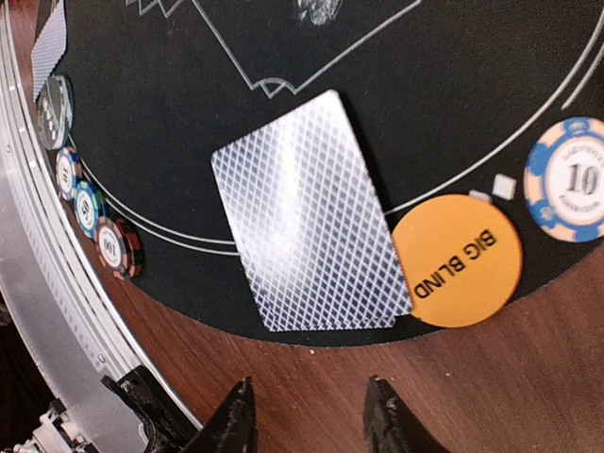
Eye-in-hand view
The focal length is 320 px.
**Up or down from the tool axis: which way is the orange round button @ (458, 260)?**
For pointing at the orange round button @ (458, 260), the required vertical shift in the end effector's frame is up.

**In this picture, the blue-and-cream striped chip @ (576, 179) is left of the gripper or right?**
Easy: right.

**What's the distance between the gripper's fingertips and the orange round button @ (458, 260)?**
About 66 millimetres from the orange round button @ (458, 260).

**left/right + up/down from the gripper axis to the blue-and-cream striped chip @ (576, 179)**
The alignment correction needed for the blue-and-cream striped chip @ (576, 179) in the gripper's own frame is 83 millimetres to the right and 69 millimetres up.

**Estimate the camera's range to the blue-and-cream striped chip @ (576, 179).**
Its depth is about 75 millimetres.

